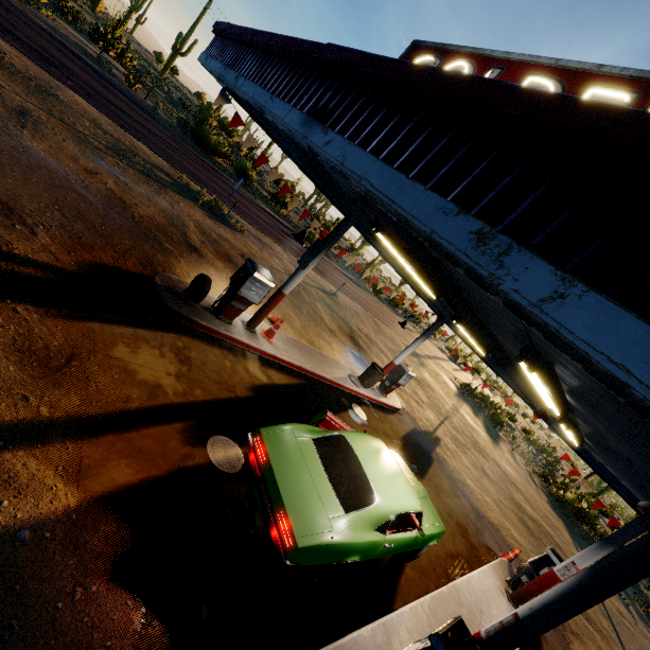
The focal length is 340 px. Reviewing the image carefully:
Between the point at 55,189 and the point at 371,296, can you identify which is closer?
the point at 55,189

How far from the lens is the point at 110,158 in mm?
10780

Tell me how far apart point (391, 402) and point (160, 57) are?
258 feet

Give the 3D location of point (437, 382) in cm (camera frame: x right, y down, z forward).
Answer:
(921, 470, 2773)

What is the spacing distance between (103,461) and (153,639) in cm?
183

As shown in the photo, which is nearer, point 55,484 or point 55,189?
point 55,484

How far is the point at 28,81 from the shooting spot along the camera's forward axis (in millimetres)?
10274

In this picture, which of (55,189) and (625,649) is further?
(625,649)

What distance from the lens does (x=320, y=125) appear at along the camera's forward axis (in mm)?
2915

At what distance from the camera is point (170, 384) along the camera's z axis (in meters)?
5.58

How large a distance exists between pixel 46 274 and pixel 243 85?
13.7ft

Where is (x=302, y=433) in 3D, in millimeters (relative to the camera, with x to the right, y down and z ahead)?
(-352, 1717, 5349)

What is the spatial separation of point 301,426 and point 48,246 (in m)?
5.35

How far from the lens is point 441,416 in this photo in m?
20.2

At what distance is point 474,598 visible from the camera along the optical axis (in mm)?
7334

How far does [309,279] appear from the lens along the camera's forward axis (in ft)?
64.3

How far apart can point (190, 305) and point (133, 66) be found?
1216 inches

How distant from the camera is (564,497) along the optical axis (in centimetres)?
2778

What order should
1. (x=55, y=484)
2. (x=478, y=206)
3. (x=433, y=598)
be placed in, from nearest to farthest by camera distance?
1. (x=478, y=206)
2. (x=55, y=484)
3. (x=433, y=598)

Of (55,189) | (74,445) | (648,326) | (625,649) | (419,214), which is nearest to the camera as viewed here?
(648,326)

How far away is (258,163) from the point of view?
8.62 meters

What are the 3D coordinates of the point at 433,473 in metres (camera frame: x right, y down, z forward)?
(3.86, 5.31, 12.03)

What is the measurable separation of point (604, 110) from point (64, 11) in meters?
35.0
